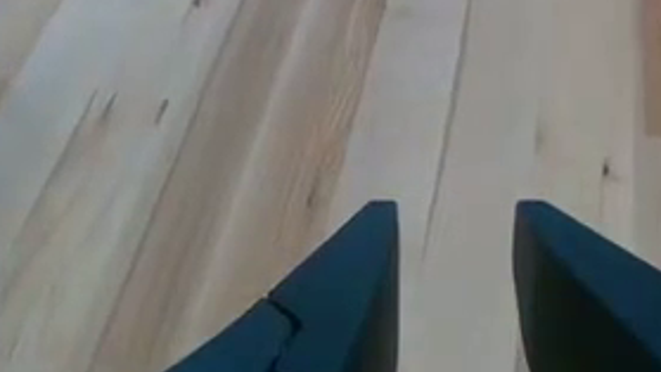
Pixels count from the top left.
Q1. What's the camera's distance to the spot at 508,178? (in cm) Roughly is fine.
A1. 35

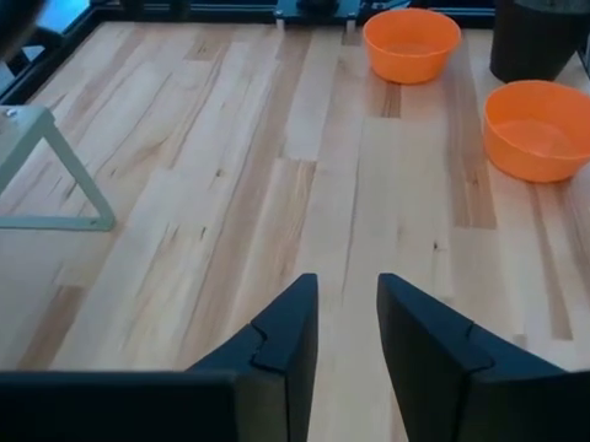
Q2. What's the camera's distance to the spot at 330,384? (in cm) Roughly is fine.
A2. 29

